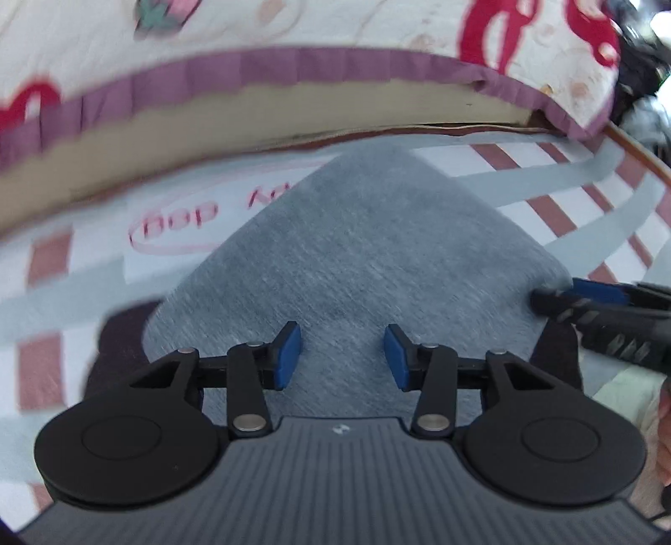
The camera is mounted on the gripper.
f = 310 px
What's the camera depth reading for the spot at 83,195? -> Roughly 11.0 inches
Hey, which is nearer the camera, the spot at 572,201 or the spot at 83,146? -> The spot at 83,146
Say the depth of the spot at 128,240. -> Roughly 10.1 inches
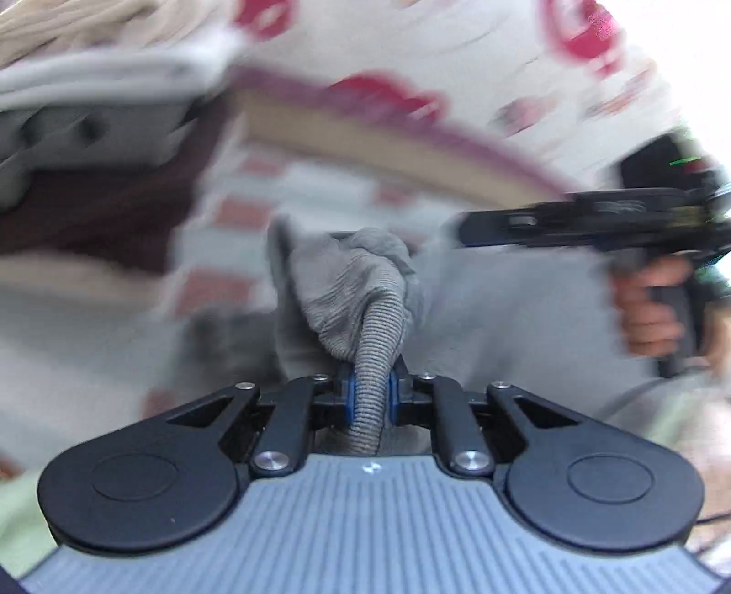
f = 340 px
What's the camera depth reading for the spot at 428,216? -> Roughly 21.7 inches
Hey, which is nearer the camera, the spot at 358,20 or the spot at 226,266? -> The spot at 226,266
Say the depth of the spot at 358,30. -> Roughly 16.3 inches
